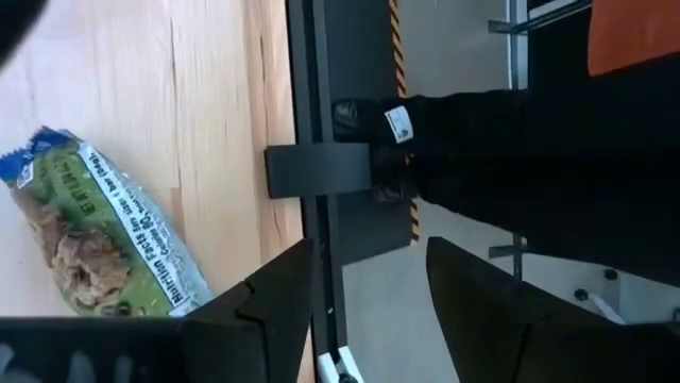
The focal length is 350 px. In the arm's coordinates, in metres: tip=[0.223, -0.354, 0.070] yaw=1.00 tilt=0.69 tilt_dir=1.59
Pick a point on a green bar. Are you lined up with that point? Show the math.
Green bar: at (97, 239)
Where the gripper would land if lowered straight down: (280, 235)
Offset right in the picture ≈ -0.074 m
Offset up in the picture ≈ 0.005 m
Picture right, in the arm's axes = (cos(yaw), sin(yaw)) = (cos(1.00), sin(1.00)) = (0.540, 0.841)
Picture up, in the arm's axes = (-sin(yaw), cos(yaw)) = (-0.841, 0.540)
Move = offset right * picture right + offset up * picture up = -0.074 * (0.540, 0.841) + 0.005 * (-0.841, 0.540) = (-0.044, -0.060) m
Goal = tip + move = (0.223, -0.354) + (-0.044, -0.060) = (0.179, -0.414) m
Distance to move = sqrt((-0.044)^2 + (-0.060)^2) = 0.074 m
Lined up (within 0.02 m)? 0.074 >= 0.02, so no
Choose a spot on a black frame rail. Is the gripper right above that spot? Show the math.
Black frame rail: at (324, 247)
Where the gripper would land if lowered straight down: (280, 235)
Offset right in the picture ≈ 0.024 m
Offset up in the picture ≈ -0.007 m
Picture right, in the arm's axes = (cos(yaw), sin(yaw)) = (cos(1.00), sin(1.00)) = (0.540, 0.841)
Picture up, in the arm's axes = (-sin(yaw), cos(yaw)) = (-0.841, 0.540)
Move = offset right * picture right + offset up * picture up = 0.024 * (0.540, 0.841) + (-0.007) * (-0.841, 0.540) = (0.019, 0.016) m
Goal = tip + move = (0.223, -0.354) + (0.019, 0.016) = (0.242, -0.338) m
Distance to move = sqrt(0.019^2 + 0.016^2) = 0.025 m
Lined up (within 0.02 m)? 0.025 >= 0.02, so no
